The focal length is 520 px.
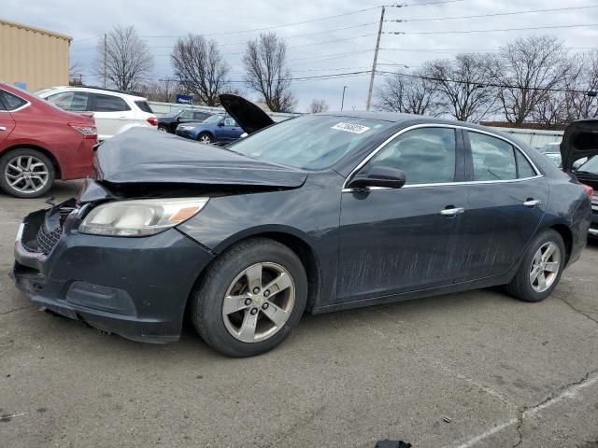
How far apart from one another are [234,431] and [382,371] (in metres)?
1.08

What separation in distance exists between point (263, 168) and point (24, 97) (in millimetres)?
5234

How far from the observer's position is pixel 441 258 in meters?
3.73

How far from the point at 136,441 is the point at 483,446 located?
5.31 feet

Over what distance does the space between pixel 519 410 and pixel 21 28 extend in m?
18.1

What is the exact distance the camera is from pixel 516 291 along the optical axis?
180 inches

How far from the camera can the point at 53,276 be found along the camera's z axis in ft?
8.90

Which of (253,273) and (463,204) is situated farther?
(463,204)

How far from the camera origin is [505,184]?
13.5ft

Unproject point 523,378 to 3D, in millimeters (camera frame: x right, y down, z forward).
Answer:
(1393, 959, 3195)

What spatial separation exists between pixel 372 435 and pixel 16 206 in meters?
5.76

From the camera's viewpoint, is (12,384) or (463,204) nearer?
(12,384)

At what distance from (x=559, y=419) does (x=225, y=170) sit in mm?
2275

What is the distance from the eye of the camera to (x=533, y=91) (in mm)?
63406

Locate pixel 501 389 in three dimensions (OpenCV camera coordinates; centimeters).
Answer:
(119, 98, 303)

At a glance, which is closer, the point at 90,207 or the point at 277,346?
the point at 90,207

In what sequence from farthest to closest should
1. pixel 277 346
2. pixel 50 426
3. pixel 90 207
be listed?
pixel 277 346 → pixel 90 207 → pixel 50 426

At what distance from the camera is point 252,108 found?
195 inches

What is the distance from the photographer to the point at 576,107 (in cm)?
5600

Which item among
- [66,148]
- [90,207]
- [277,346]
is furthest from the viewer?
[66,148]

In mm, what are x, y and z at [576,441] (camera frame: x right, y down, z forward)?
(1395, 1099, 2596)

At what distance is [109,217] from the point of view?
2.69 meters

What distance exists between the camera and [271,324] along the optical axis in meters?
3.12
